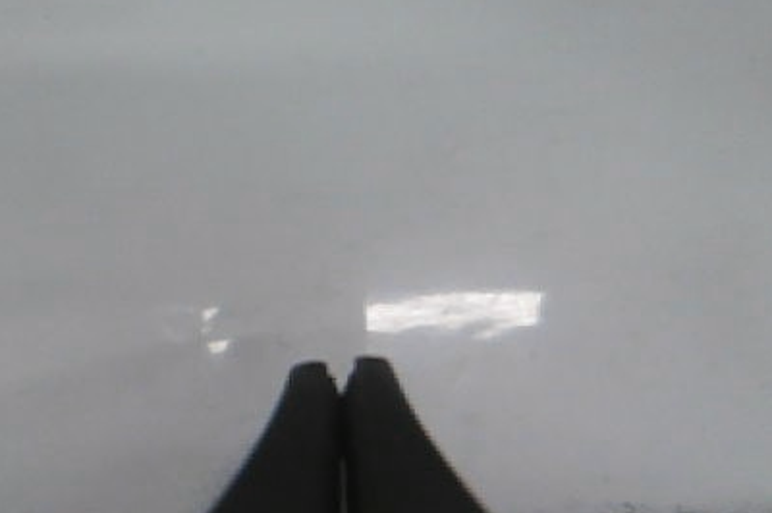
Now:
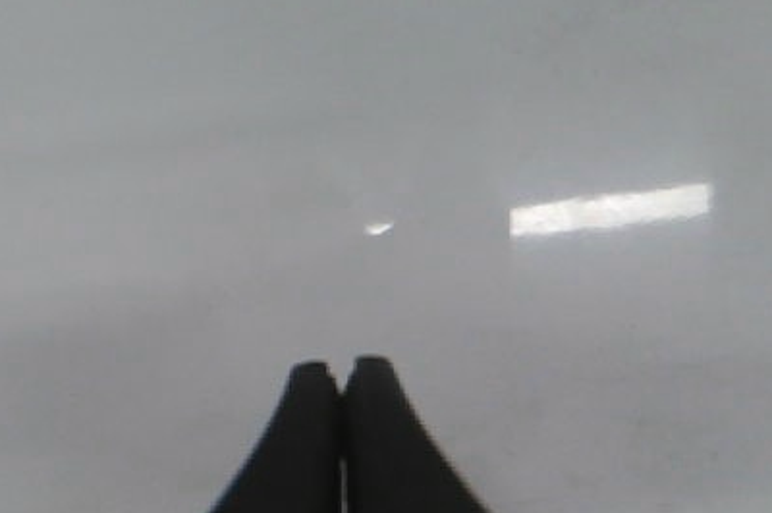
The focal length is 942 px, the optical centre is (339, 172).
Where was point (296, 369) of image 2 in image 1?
on the gripper
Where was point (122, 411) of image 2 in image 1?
out of view
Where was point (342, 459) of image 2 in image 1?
on the gripper
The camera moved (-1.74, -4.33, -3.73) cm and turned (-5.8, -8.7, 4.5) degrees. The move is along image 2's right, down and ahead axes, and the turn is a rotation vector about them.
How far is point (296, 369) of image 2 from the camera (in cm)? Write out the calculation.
Same point in image 1: it moves with the camera, so can't triangulate
Estimated depth: about 10.9 cm
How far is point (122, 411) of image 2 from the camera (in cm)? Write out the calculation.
Same point in image 1: out of view, so can't triangulate
Estimated depth: about 21.9 cm
